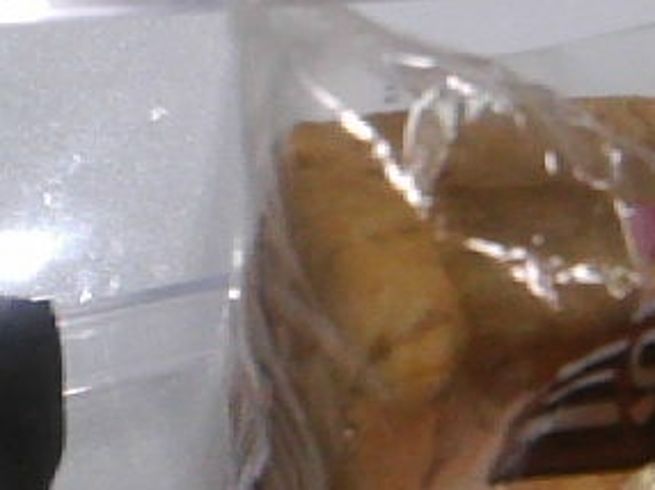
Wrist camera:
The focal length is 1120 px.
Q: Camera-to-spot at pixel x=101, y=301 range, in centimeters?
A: 29.5 centimeters
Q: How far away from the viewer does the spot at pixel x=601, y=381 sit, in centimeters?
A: 10.7 centimeters
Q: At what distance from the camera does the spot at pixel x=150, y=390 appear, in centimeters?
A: 29.0 centimeters
